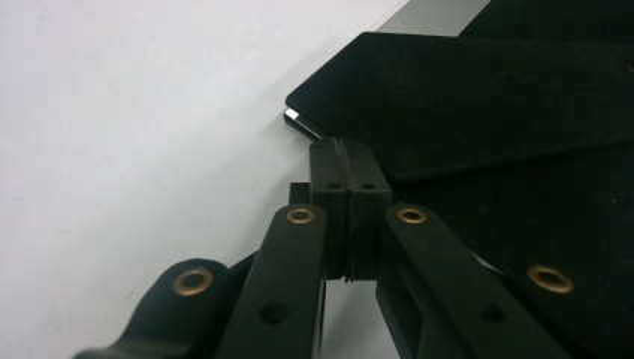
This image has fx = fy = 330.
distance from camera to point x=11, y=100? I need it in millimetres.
roughly 127 mm

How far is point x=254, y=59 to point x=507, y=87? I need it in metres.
roughly 0.098 m

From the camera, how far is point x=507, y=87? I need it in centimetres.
roughly 10.4 cm

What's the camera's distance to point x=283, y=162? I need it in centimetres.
roughly 11.6 cm

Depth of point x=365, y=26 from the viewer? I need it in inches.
roughly 5.9 in

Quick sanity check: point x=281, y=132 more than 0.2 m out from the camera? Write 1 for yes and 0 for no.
0

